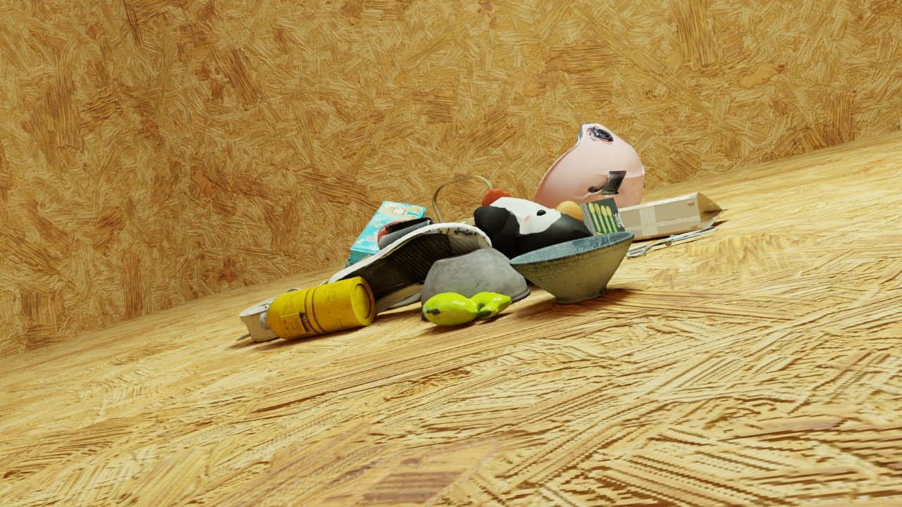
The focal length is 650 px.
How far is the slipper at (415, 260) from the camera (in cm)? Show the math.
Edge pixels: (329, 282), (492, 246)
True size parallel to the image plane ≈ 24.0 cm
Apparent size = √((492 - 329)² + (282 - 246)²) = 167 px
Depth = focal length × true size / apparent size = 650 × 24.0 / 167 = 93.4 cm
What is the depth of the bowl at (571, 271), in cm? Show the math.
Edge pixels: (510, 265), (634, 235)
True size parallel to the image plane ≈ 13.7 cm
Apparent size = √((634 - 510)² + (265 - 235)²) = 128 px
Depth = focal length × true size / apparent size = 650 × 13.7 / 128 = 69.6 cm
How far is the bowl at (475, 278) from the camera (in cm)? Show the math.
Edge pixels: (421, 292), (529, 289)
True size parallel to the image plane ≈ 14.0 cm
Apparent size = √((529 - 421)² + (292 - 289)²) = 108 px
Depth = focal length × true size / apparent size = 650 × 14.0 / 108 = 84.3 cm
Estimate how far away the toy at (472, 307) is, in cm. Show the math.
Edge pixels: (422, 306), (509, 305)
True size parallel to the image plane ≈ 9.9 cm
Apparent size = √((509 - 422)² + (306 - 305)²) = 87 px
Depth = focal length × true size / apparent size = 650 × 9.9 / 87 = 74.0 cm
